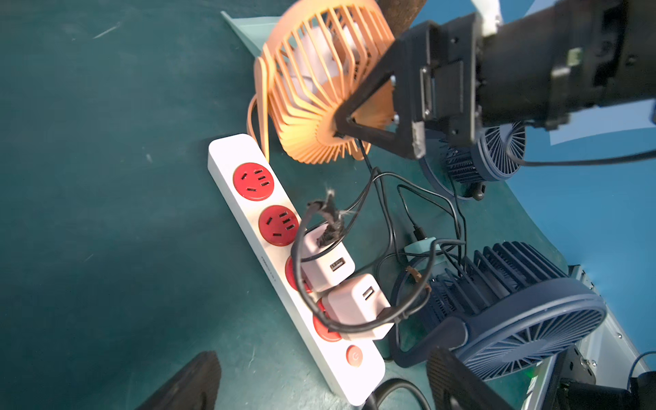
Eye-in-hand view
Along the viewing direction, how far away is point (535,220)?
Point (535,220) sits 0.469 m from the camera.
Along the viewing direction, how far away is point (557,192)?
Point (557,192) sits 0.436 m from the camera.
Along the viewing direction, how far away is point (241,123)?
Point (241,123) sits 0.243 m from the camera.
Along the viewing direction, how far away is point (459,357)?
Point (459,357) sits 0.175 m from the camera.
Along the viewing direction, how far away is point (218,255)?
Point (218,255) sits 0.194 m from the camera.
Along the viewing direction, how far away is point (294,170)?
Point (294,170) sits 0.254 m from the camera.
